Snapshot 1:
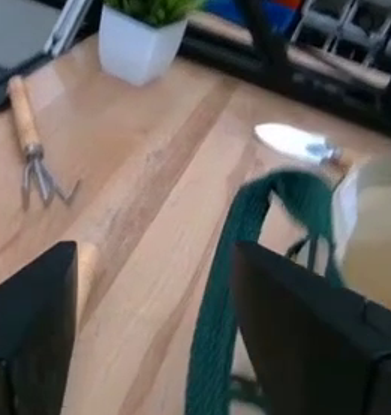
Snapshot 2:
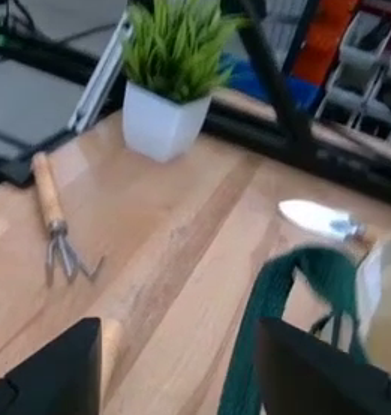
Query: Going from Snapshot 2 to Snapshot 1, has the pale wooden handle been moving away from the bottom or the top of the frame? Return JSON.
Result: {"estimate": "the bottom"}
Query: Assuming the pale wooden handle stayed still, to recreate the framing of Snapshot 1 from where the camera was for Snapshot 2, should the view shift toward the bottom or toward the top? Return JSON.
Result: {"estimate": "toward the bottom"}
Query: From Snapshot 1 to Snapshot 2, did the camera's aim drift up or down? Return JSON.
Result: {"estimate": "up"}
